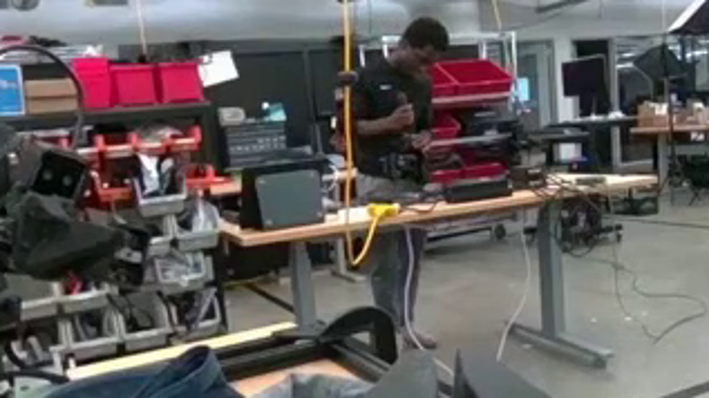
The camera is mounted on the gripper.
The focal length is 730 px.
Input: Looking at this photo, what's the depth of pixel 193,334?
Output: 2.43 metres
Input: Depth ordering question: pixel 383,224 in front of pixel 620,294 relative to the camera?
Output: yes
Input: Give me the range from the camera to pixel 542,358.
Output: 3.25 metres
